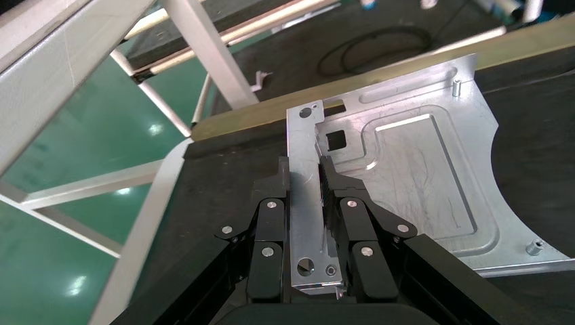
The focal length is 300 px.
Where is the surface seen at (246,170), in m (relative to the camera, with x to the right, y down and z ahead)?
(-0.041, 0.004, 0.292)

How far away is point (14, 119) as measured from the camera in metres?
0.147

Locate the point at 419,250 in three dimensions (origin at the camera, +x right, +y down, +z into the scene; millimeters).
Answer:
(43, 28, 97)

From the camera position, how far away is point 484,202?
0.157 meters

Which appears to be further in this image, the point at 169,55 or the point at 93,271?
the point at 93,271

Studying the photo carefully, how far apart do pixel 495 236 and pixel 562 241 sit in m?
0.049

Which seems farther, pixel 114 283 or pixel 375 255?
pixel 114 283

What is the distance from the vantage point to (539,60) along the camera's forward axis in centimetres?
23.5

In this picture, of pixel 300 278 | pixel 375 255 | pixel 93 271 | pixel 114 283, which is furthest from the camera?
pixel 93 271

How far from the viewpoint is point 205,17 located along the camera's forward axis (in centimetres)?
34.1

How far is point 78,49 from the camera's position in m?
0.187

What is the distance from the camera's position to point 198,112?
114.9 cm

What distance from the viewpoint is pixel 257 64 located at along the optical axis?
1.312m

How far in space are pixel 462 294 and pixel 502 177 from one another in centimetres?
15.0

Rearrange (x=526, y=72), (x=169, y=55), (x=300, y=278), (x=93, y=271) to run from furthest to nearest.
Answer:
(x=93, y=271) > (x=169, y=55) > (x=526, y=72) > (x=300, y=278)

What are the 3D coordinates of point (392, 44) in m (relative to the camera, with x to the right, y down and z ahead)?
(0.361, -0.424, 1.020)

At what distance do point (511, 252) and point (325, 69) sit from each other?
1.020 metres

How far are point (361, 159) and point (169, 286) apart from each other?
0.148 m

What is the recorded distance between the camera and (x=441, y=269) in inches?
3.47

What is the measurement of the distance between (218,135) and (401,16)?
1.057m

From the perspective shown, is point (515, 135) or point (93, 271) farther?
point (93, 271)

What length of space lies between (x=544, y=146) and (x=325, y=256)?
174mm

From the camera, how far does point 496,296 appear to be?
79mm
